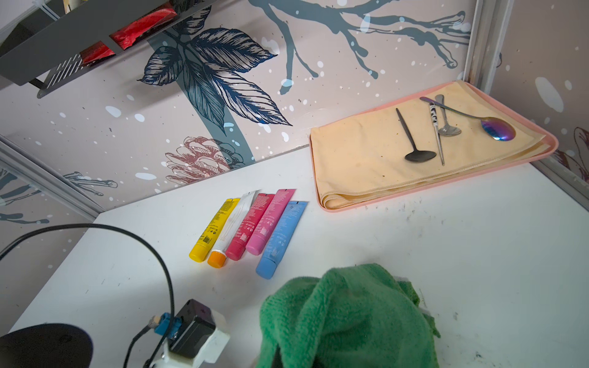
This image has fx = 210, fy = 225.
sensor-to-surface at <350, 171> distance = 41.2 centimetres.
sensor-to-surface at <63, 22> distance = 25.4 centimetres.
sensor-to-surface at <78, 85> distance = 47.8 centimetres.
sensor-to-surface at <232, 85> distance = 49.8 centimetres.
sensor-to-surface at <275, 217> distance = 39.9 centimetres.
sensor-to-surface at <252, 22> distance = 42.8 centimetres.
the surface at <118, 201> z-depth = 70.7 centimetres.
